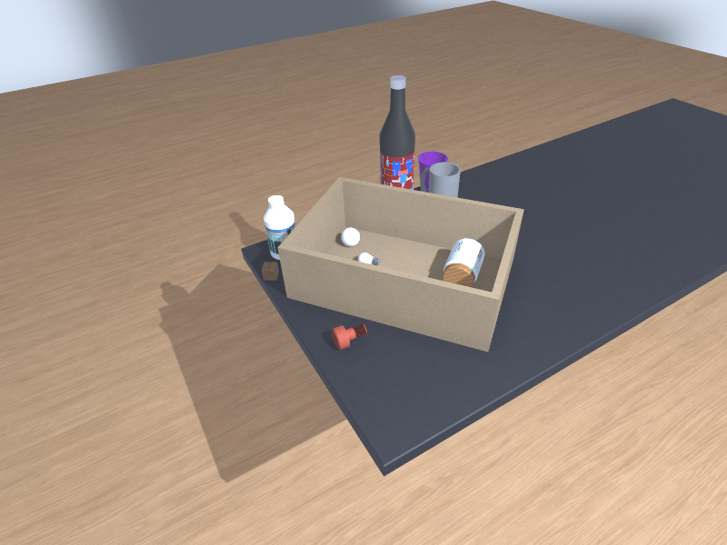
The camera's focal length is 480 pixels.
Q: What's the camera depth reading for the ball at pixel 350,236?
A: about 994 mm
Q: Please determine whether point 391,193 is closer to the camera than the bolt at pixel 346,336. (Y/N)
A: N
Q: I'd like the distance from the camera to point 637,178.
A: about 1198 mm
Q: Distance of point 683,531 from the lens?
A: about 1292 mm
